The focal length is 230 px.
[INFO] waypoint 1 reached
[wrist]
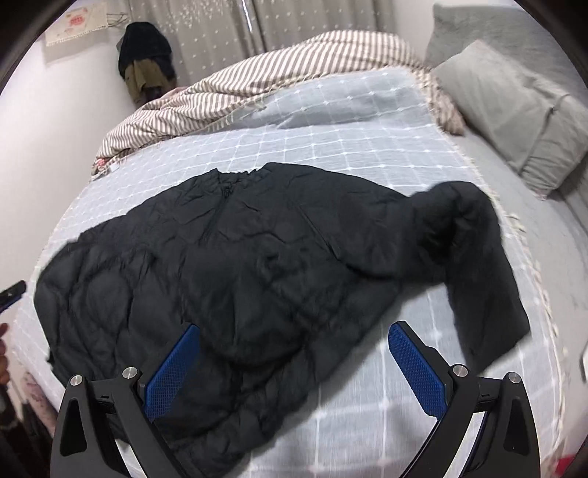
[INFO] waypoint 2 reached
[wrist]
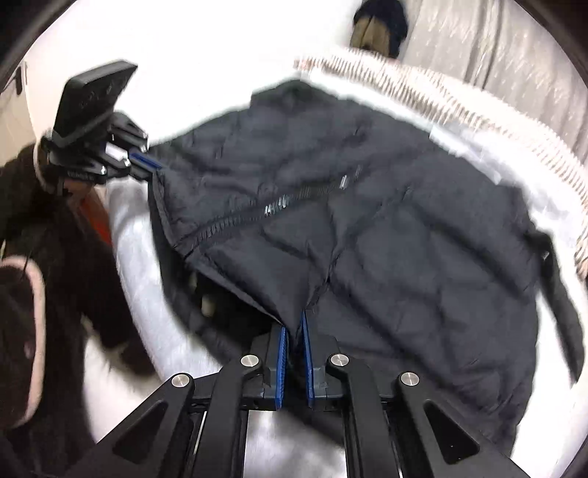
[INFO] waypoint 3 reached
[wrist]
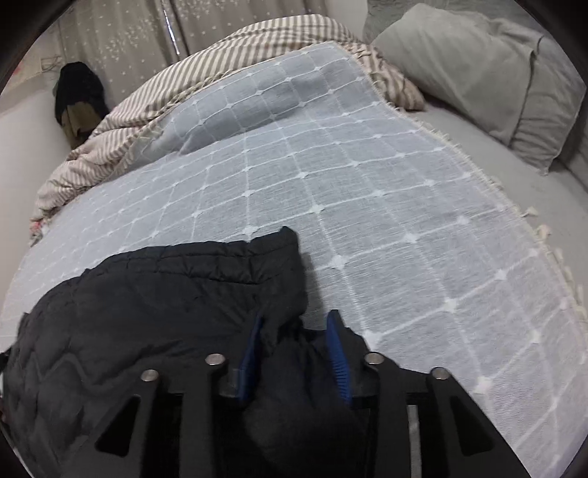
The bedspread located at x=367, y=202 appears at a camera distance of 23 centimeters.
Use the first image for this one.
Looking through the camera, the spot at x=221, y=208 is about 40 centimeters away.
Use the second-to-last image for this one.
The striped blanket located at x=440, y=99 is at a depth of 56 centimeters.
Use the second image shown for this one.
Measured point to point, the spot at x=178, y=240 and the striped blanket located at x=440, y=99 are 97 centimeters apart.
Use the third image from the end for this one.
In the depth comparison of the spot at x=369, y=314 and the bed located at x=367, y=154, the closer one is the spot at x=369, y=314.
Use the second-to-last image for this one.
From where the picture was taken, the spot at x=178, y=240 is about 17 centimeters away.
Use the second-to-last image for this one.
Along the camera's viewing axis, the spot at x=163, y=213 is 18 centimeters out.
